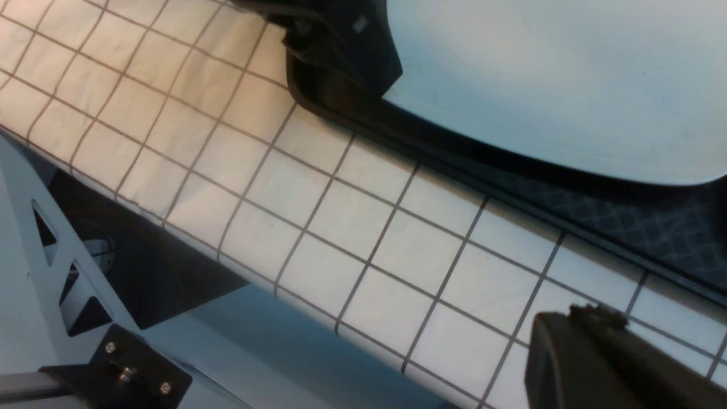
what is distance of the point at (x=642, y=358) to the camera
3.5 in
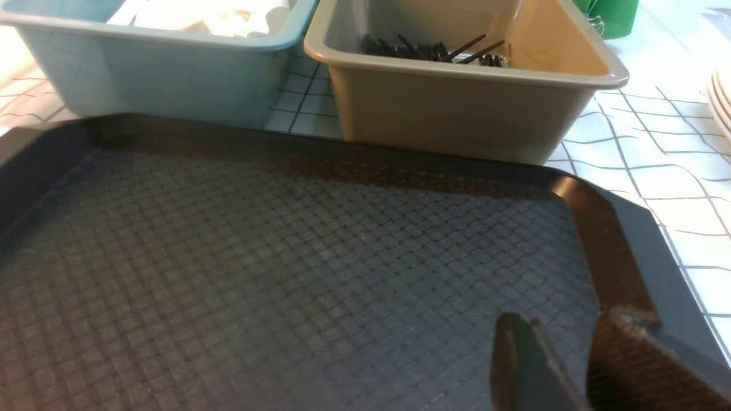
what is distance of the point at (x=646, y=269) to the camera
11.7 in
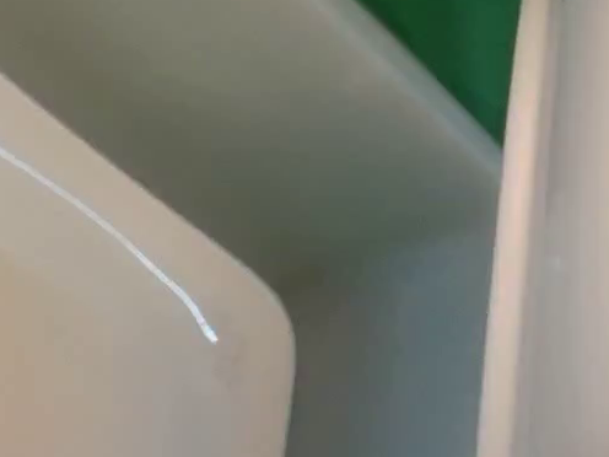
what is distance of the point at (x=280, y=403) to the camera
19.9 in
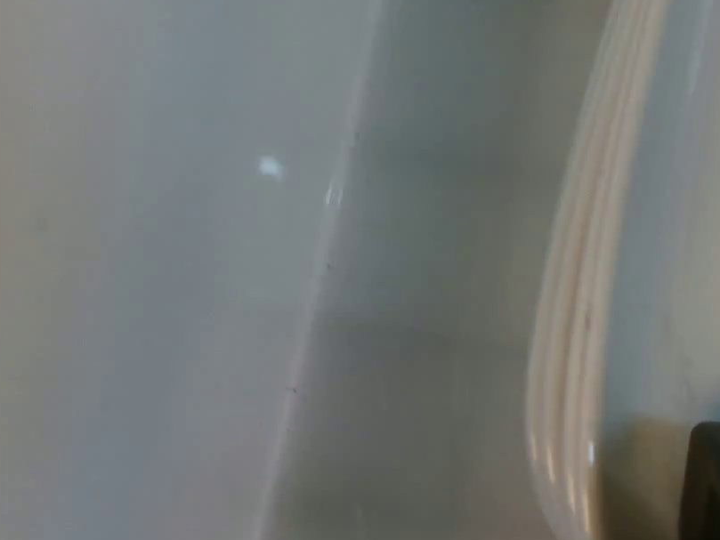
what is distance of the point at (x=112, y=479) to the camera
6.5 in
